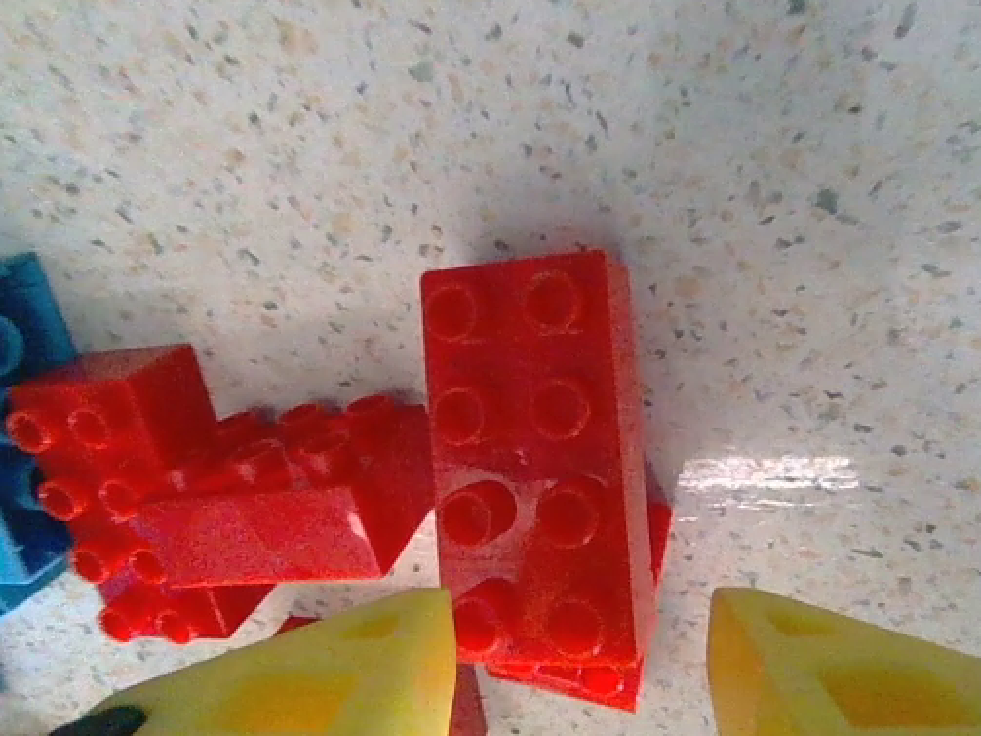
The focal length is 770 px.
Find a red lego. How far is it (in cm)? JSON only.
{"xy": [533, 383], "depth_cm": 11.6}
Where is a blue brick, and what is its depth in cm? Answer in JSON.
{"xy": [4, 332], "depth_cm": 15.9}
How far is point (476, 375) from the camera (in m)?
0.119
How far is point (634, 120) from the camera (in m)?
0.127
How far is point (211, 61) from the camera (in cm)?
14.0
